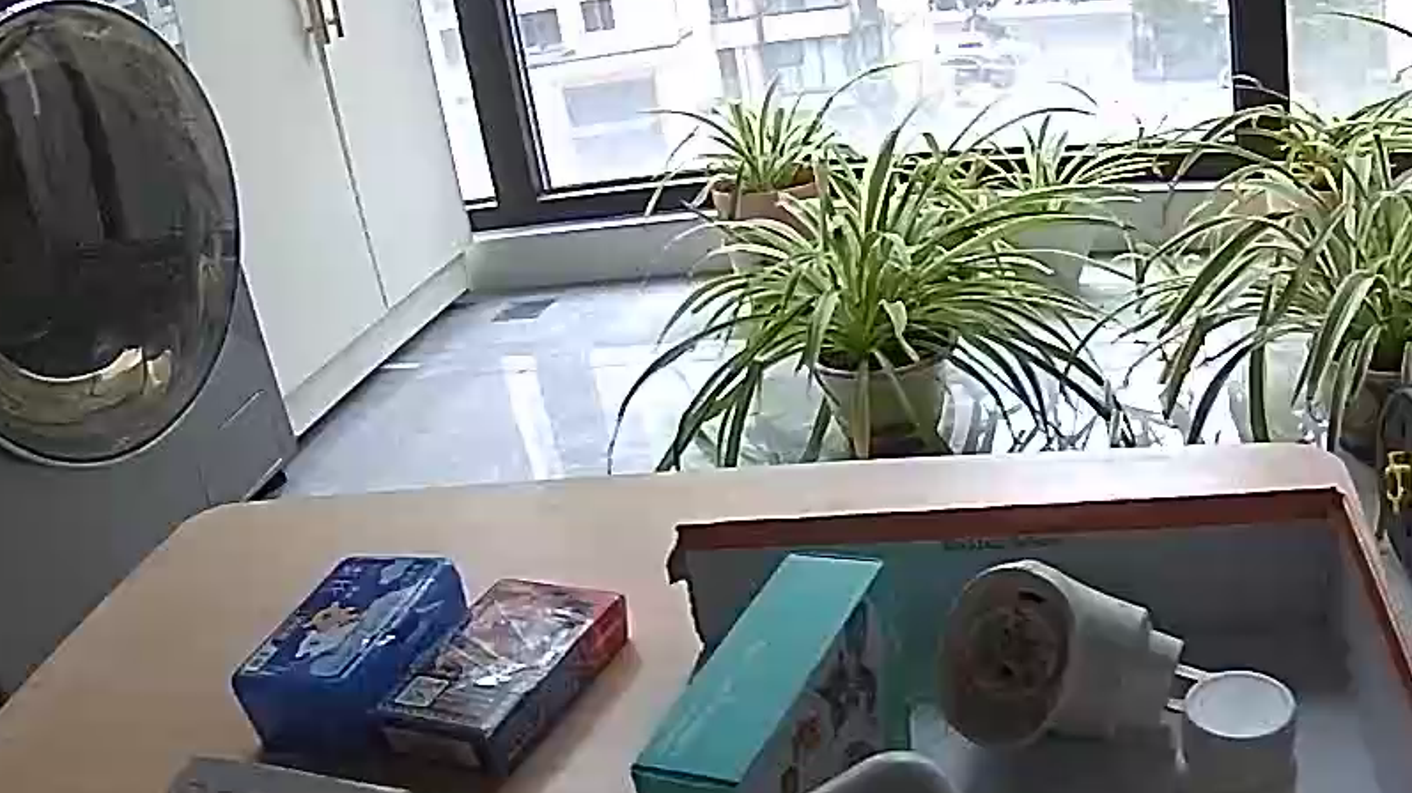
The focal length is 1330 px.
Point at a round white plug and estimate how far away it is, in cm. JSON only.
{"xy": [1037, 654], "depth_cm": 37.5}
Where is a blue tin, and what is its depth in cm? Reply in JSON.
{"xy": [349, 654], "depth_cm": 44.3}
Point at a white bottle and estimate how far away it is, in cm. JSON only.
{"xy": [1235, 786], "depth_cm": 31.1}
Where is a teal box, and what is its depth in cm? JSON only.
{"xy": [762, 707], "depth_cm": 31.9}
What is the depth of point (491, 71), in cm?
196.3
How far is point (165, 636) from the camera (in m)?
0.54
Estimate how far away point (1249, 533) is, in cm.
42.0
